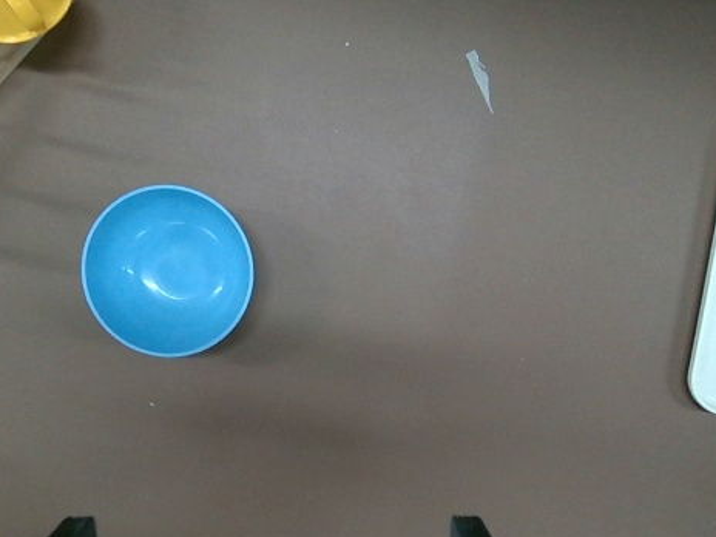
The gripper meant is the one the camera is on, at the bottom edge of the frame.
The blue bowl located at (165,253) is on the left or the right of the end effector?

Left

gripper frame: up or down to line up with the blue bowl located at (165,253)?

Up

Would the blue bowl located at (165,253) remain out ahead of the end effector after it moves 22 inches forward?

No

